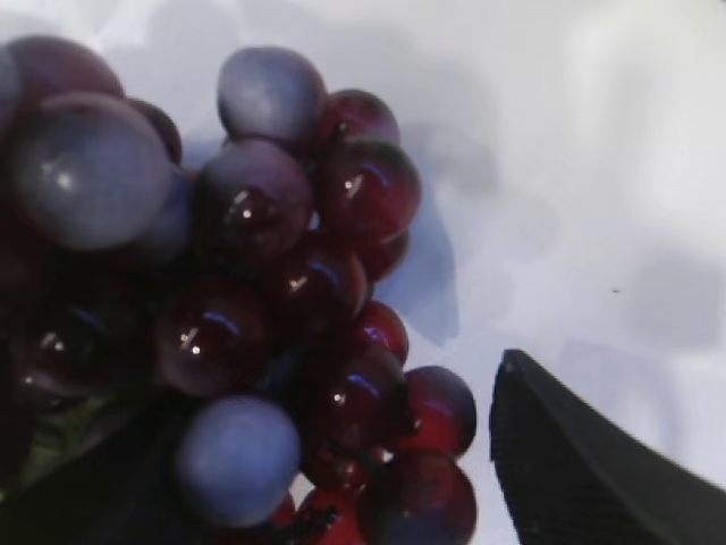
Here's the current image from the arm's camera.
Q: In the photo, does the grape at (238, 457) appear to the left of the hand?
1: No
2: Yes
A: 2
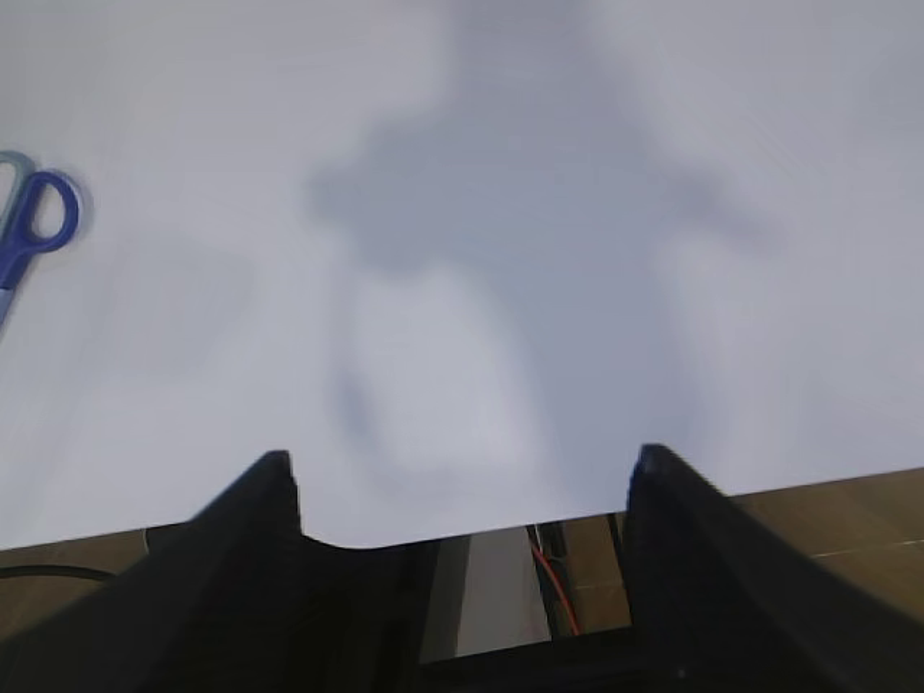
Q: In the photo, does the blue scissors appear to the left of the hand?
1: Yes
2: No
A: 1
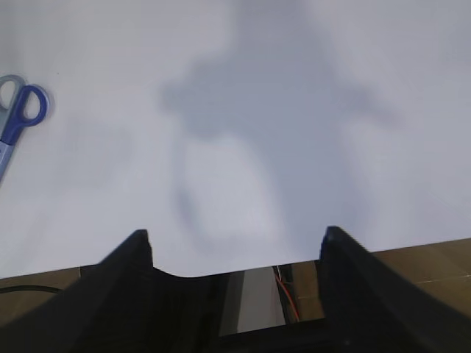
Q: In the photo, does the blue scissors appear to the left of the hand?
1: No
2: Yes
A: 2
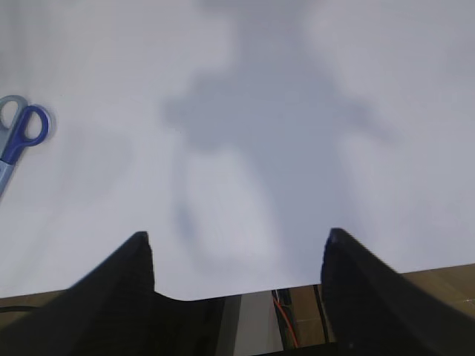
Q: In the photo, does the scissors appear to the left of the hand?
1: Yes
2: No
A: 1
